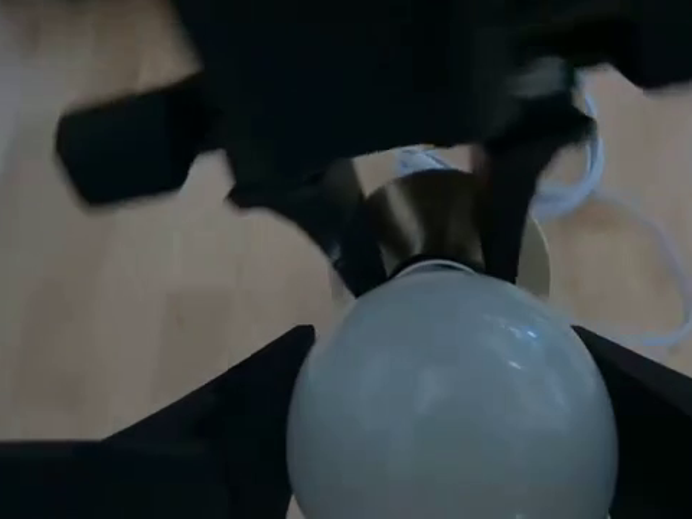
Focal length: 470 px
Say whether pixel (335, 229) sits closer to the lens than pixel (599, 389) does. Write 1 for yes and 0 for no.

0

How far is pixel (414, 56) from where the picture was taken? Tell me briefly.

Along the camera's viewing axis, pixel (414, 56) is 0.066 meters out.

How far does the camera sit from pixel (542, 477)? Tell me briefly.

The camera depth at pixel (542, 477) is 0.066 meters.

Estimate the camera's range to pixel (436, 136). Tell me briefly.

The camera sees pixel (436, 136) at a depth of 0.073 meters.

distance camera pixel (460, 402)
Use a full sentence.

The distance from the camera to pixel (460, 402) comes out to 0.068 meters.

